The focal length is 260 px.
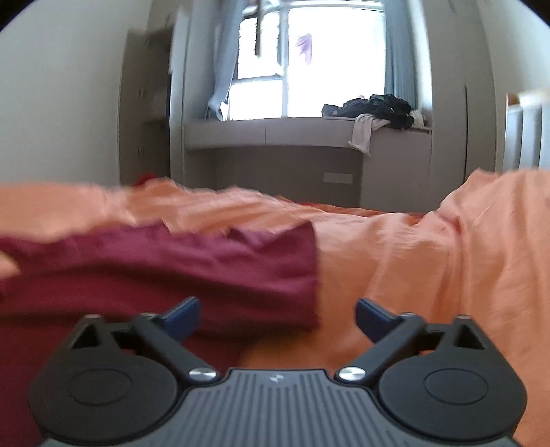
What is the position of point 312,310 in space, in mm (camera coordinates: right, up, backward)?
(25, -53, -190)

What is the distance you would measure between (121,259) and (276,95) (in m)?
2.46

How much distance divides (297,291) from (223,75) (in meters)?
2.38

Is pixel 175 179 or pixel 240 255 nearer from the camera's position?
pixel 240 255

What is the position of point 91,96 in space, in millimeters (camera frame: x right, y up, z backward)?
(-1466, 1130, -1344)

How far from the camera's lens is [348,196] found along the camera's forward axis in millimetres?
2182

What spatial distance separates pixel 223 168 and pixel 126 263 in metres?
2.33

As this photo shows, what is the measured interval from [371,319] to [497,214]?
414 millimetres

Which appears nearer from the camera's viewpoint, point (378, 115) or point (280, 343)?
point (280, 343)

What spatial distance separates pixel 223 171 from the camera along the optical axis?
2.39 meters

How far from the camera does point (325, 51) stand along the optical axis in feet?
6.88

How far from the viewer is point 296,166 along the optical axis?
2220 millimetres

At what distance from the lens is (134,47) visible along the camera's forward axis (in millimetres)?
1532

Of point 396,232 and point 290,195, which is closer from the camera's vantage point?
point 396,232

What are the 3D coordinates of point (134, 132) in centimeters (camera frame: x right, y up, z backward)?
(-130.2, 97.8, -188.0)

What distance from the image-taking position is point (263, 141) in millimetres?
1712

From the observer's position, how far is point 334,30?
6.395ft

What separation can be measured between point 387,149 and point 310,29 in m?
1.79

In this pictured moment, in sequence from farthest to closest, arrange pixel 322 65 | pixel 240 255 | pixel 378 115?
pixel 322 65
pixel 378 115
pixel 240 255

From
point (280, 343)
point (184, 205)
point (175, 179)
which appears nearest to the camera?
point (280, 343)

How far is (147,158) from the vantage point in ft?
6.89

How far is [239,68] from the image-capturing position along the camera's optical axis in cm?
217.3

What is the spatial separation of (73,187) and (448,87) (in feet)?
7.29
